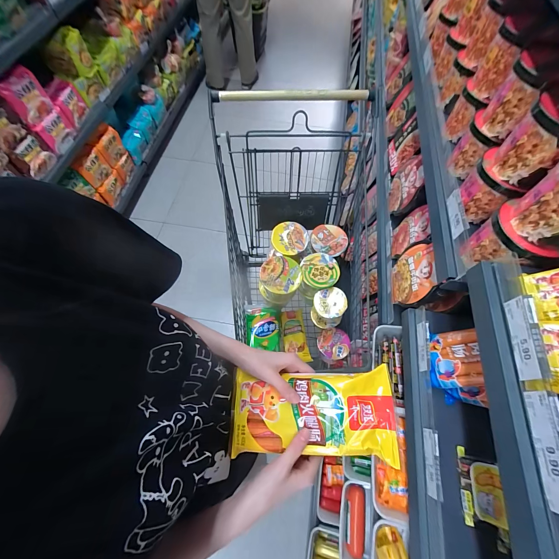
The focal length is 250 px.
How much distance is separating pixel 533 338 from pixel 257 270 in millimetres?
914

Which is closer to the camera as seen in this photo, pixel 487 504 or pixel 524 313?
pixel 524 313

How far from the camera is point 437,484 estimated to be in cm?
42.0

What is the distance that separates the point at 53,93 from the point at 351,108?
1865mm

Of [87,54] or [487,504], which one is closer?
[487,504]

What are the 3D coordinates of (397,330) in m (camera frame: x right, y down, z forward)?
(0.336, 0.146, 0.725)

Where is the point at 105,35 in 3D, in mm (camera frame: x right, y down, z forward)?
(-917, -1290, 1338)

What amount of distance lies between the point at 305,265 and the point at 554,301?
60.1cm

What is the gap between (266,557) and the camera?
104.6 cm

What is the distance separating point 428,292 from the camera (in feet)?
1.945

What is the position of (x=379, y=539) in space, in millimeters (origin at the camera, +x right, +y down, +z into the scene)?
(221, 573, 558)

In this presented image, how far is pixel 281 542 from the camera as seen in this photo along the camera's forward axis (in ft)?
3.490

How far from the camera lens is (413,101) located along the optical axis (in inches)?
37.31

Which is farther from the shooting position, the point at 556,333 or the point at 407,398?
the point at 407,398

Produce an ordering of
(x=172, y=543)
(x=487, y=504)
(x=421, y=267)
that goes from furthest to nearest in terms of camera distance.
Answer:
(x=421, y=267) > (x=487, y=504) > (x=172, y=543)

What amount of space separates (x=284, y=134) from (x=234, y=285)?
0.482 metres

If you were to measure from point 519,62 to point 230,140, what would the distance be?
0.656m

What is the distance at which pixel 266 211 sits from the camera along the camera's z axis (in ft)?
3.111

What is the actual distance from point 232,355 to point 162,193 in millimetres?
1739

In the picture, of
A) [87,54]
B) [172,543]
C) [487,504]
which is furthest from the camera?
[87,54]

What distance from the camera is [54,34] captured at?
1.092 m

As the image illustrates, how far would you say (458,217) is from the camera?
18.75 inches

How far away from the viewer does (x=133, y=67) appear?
146.8cm
